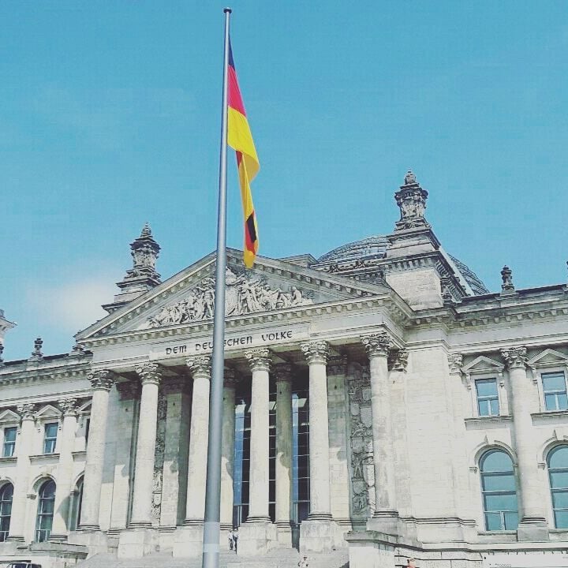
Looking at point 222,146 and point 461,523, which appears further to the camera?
point 461,523

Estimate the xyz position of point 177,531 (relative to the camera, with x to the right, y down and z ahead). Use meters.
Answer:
(-5.41, 12.60, 40.34)

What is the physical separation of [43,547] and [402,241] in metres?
24.9

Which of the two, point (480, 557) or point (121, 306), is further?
point (121, 306)

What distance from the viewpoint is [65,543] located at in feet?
139

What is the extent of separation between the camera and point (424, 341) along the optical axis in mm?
41750

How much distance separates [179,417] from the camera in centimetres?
4544

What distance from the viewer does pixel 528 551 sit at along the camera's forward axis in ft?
120

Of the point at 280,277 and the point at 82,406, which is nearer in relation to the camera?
the point at 280,277

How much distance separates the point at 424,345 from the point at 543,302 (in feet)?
21.0

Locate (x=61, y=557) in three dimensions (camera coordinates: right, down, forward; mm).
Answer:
(-11218, 13808, 40000)

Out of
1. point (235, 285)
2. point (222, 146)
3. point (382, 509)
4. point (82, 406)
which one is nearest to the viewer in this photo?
point (222, 146)

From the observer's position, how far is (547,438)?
38.8 metres

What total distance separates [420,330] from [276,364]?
8.02 meters

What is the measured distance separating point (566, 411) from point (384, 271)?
12203 mm

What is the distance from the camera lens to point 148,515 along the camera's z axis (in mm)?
41750

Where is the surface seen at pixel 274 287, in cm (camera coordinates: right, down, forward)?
(-49, 19, 4234)

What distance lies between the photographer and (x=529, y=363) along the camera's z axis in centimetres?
4028

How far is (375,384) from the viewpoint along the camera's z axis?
38.3 meters

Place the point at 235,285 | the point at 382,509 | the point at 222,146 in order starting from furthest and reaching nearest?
the point at 235,285, the point at 382,509, the point at 222,146

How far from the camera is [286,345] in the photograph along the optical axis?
40.7 meters

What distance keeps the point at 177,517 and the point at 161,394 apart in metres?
7.16

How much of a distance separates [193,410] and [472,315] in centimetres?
1554
